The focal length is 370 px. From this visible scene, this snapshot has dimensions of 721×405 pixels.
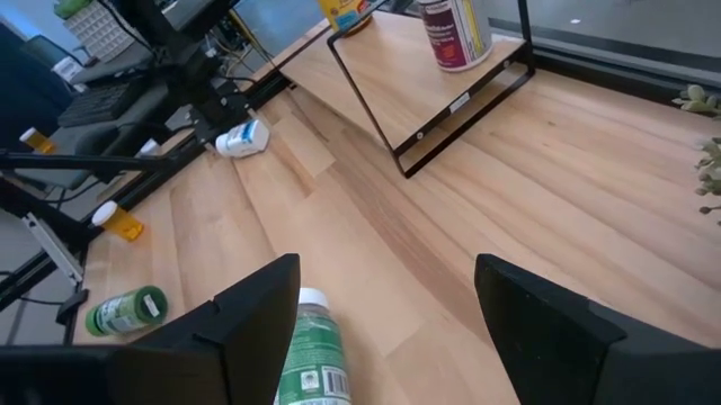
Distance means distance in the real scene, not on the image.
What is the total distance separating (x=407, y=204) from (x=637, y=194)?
0.203 metres

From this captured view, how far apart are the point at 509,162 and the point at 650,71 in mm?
146

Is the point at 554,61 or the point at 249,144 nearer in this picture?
the point at 554,61

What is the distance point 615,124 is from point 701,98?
148 millimetres

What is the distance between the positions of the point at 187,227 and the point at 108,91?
2.349ft

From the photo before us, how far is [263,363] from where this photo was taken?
7.6cm

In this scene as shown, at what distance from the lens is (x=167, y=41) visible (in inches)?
23.42

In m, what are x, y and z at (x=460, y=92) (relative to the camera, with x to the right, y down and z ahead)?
(0.112, -0.122, 0.399)

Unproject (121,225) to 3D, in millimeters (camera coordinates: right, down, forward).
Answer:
(-402, 36, 616)

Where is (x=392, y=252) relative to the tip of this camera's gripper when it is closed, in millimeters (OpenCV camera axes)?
(25, 30, 261)

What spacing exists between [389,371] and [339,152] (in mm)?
306

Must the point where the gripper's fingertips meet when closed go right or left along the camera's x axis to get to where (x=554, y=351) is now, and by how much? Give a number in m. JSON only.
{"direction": "right", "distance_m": 0.028}

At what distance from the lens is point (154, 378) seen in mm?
42

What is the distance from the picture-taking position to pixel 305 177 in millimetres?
515

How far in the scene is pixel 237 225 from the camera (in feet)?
1.709

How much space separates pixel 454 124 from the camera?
43.7 cm

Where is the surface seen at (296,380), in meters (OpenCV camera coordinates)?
(-0.044, 0.128, 0.263)

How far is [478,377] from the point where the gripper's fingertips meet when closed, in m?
0.207

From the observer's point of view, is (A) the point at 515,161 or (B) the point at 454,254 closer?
(B) the point at 454,254

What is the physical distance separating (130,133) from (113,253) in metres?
0.329

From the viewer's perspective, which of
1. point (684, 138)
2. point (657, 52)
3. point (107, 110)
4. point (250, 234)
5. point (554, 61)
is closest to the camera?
point (684, 138)

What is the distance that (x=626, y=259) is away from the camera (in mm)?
269

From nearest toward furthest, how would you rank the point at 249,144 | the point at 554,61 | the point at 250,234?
1. the point at 554,61
2. the point at 250,234
3. the point at 249,144

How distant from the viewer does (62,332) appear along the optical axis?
0.564 m

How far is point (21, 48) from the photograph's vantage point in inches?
123.21

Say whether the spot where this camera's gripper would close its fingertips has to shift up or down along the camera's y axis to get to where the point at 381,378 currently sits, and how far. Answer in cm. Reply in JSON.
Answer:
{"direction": "down", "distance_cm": 12.4}

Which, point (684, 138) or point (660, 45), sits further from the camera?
point (660, 45)
